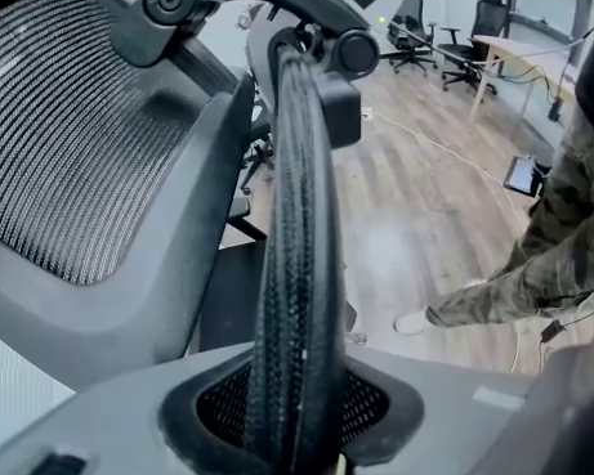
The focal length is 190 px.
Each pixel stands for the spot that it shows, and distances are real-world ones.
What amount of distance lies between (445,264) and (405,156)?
2.886 ft

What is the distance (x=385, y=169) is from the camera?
1.351 metres

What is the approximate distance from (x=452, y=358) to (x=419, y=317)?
0.927ft

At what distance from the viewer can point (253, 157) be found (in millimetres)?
1710

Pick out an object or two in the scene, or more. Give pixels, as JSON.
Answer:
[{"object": "mesh backrest", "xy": [28, 138]}]

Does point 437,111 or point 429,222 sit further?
point 437,111

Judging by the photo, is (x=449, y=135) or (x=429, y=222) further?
(x=449, y=135)

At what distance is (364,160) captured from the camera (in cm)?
145.4

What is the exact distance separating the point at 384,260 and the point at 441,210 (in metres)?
0.515

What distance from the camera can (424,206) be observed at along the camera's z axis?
1.131 meters

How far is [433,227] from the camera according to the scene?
105.5cm

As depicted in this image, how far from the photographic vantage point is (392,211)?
1.185 metres

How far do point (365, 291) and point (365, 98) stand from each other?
2.080 metres

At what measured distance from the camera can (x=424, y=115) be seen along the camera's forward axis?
1.517m

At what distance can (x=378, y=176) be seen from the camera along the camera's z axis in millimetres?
1341

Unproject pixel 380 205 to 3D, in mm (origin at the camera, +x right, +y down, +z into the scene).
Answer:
(553, -215, 1232)

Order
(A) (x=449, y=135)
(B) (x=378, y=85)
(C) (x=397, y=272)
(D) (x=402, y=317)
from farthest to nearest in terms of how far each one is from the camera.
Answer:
(B) (x=378, y=85)
(A) (x=449, y=135)
(C) (x=397, y=272)
(D) (x=402, y=317)

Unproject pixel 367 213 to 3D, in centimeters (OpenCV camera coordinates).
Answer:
(46.2, -16.1, 123.4)
